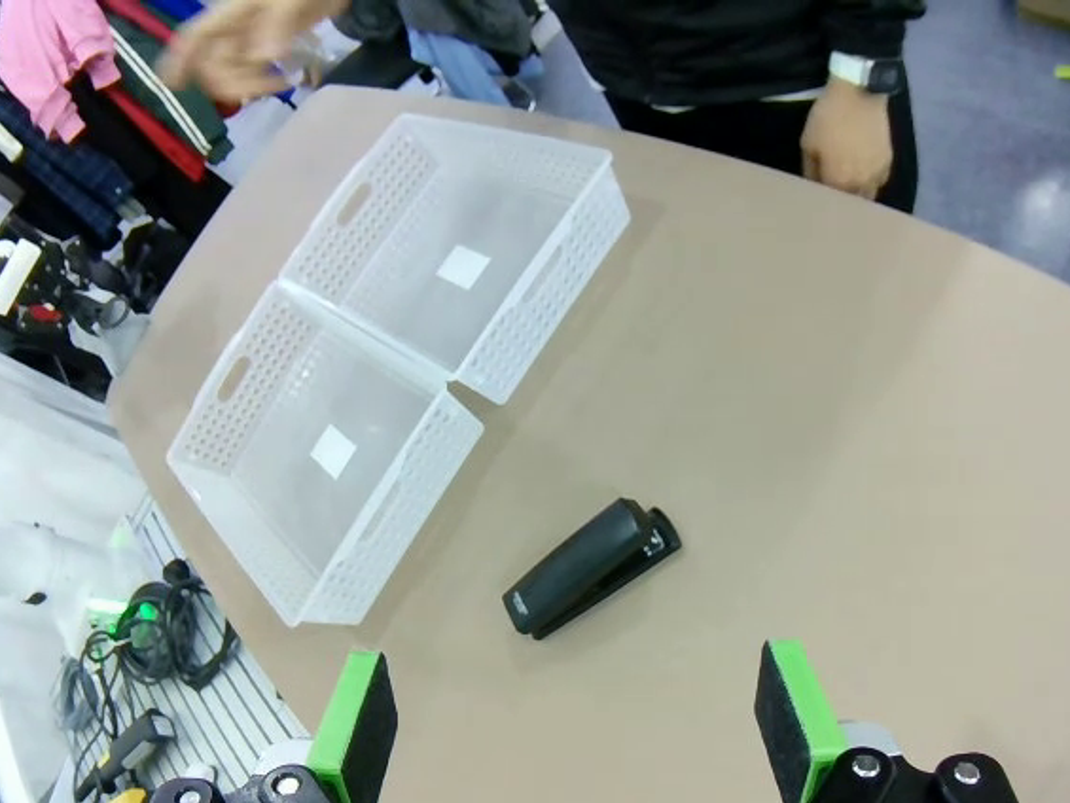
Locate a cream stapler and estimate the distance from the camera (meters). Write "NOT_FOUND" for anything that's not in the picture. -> NOT_FOUND
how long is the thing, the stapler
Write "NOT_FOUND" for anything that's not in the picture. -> 0.121 metres
